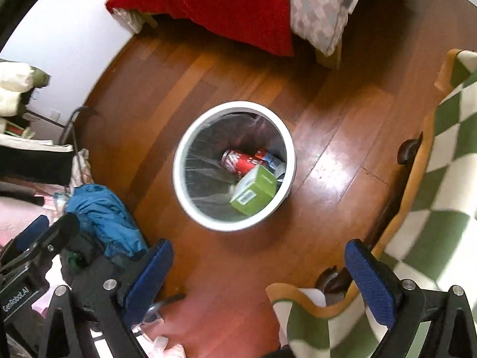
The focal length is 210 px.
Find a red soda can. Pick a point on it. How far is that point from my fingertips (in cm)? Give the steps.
Where the fingertips would meet: pixel (260, 239), depth ~ 12.9 cm
Red soda can: pixel (237, 162), depth ~ 50.6 cm
Ahead = object depth - fingertip depth = 50.6 - 12.9 = 37.7 cm
Right of the fingertips ~ -5.5 cm
Down from the fingertips ~ -8.7 cm
Straight-line distance = sqrt(ahead**2 + right**2 + down**2) = sqrt(37.7**2 + (-5.5)**2 + (-8.7)**2) = 39.1 cm
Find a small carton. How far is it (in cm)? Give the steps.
Pixel: (255, 190)
Opposite edges: (238, 210), (270, 172)
Size in the image = sqrt((270 - 238)**2 + (210 - 172)**2) = 50 px
Physical size ~ 11.0 cm
Depth = focal length * physical size / size in the image = 210 * 11.0 / 50 = 46.2 cm
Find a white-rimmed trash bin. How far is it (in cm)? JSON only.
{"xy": [244, 126], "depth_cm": 44.7}
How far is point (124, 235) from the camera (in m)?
0.595
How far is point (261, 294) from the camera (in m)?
0.573
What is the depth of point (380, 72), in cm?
59.2
